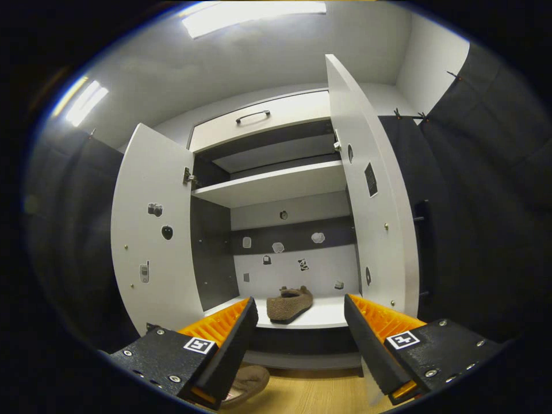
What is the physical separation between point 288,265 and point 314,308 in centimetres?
23.7

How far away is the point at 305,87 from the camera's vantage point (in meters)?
1.985

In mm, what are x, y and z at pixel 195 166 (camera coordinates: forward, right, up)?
(607, -295, 166)

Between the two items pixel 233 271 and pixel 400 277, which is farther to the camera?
pixel 233 271

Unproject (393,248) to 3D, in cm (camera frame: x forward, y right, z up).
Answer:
(14.9, 11.4, -4.6)

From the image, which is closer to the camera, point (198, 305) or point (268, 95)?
point (198, 305)

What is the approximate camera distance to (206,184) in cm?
65.8

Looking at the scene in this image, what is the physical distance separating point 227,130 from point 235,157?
0.147 meters

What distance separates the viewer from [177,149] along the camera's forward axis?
0.516 metres

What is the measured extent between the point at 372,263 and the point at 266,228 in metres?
0.545

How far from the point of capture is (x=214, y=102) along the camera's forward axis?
2.279 m

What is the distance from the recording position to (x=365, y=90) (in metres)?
1.729

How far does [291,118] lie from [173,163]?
398 mm

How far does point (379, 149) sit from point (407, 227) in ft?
0.293

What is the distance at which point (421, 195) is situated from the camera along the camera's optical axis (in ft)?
2.310

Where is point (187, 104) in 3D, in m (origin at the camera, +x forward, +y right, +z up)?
(2.188, -1.429, 1.791)

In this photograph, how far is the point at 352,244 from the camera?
637mm

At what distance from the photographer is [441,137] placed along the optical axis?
0.685m

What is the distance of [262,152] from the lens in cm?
67.6

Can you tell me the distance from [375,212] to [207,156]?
0.628 m

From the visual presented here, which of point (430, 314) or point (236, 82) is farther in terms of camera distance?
point (236, 82)

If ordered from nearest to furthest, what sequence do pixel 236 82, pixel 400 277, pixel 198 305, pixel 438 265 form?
1. pixel 400 277
2. pixel 198 305
3. pixel 438 265
4. pixel 236 82

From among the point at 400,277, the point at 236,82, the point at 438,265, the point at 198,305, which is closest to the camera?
the point at 400,277
